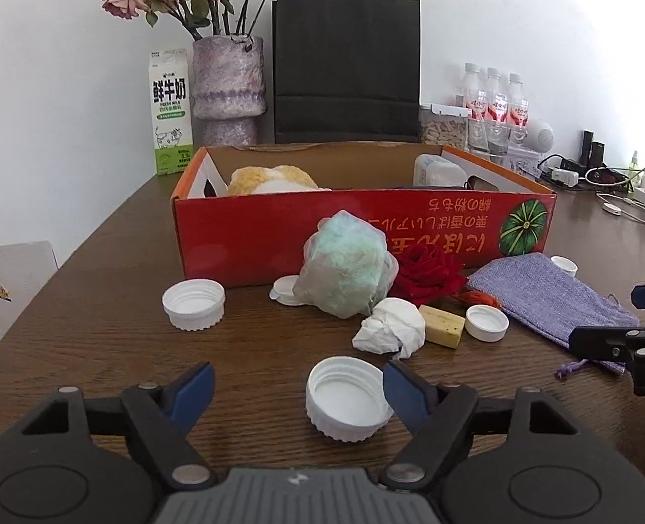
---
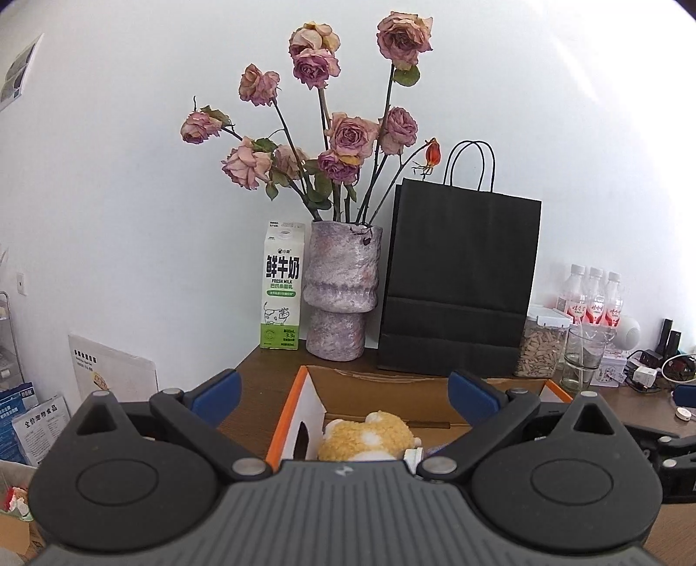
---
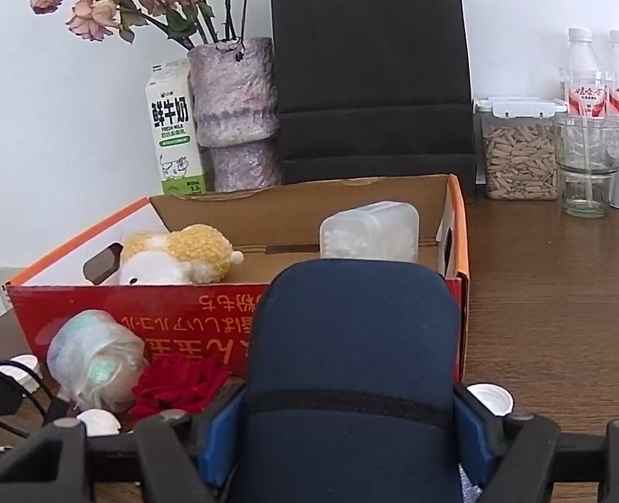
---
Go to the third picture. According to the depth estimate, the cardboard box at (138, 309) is 28.7 cm from the camera.
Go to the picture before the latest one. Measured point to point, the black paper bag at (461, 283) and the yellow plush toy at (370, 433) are 33.6 cm apart.
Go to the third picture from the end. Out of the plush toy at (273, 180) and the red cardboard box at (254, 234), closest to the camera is the red cardboard box.
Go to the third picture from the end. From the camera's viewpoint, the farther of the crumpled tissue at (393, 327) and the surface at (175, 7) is the surface at (175, 7).
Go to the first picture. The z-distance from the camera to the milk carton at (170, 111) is 56.7 cm.
